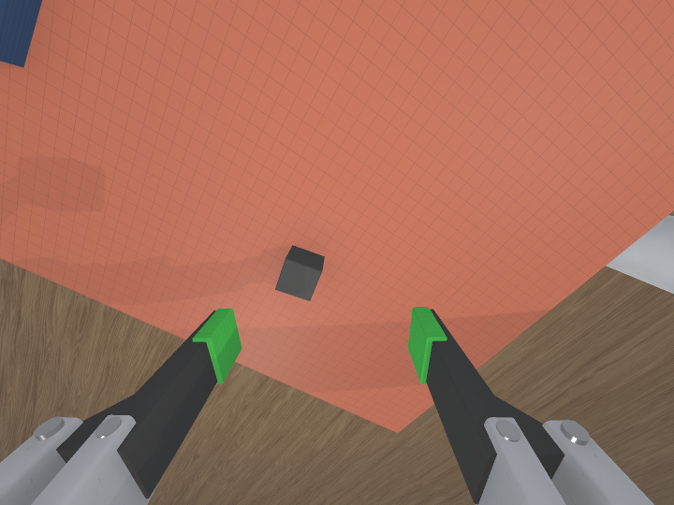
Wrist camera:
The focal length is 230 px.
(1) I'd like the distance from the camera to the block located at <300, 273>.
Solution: 17.5cm
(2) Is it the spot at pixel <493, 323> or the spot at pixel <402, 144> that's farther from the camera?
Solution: the spot at pixel <493, 323>
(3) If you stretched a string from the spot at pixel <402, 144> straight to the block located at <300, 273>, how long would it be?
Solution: 12.1cm
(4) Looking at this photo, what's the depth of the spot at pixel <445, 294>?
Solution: 21.5cm
